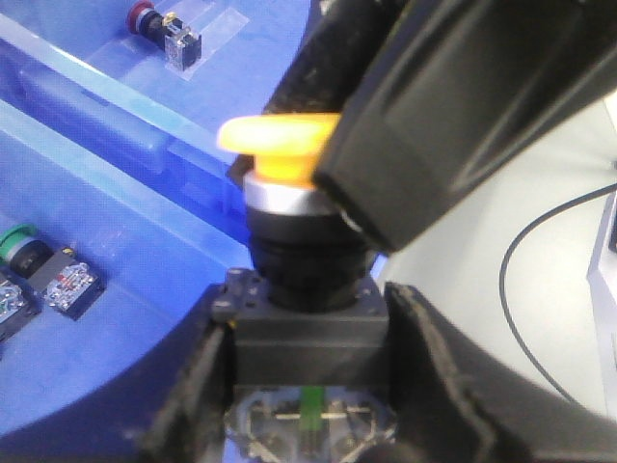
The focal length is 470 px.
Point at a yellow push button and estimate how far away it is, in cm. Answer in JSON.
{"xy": [285, 144], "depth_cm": 8.7}
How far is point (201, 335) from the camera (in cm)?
9.1
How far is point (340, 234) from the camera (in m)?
0.093
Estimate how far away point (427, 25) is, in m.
0.072
